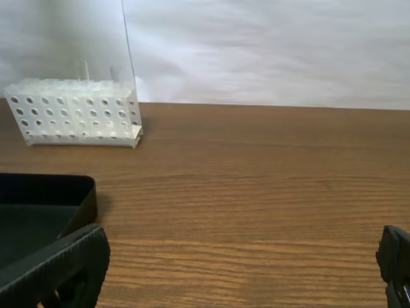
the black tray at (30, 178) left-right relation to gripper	Left.
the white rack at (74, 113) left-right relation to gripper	Left.
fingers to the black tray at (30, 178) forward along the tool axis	6.6 in.
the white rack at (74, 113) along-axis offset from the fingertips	12.2 in.
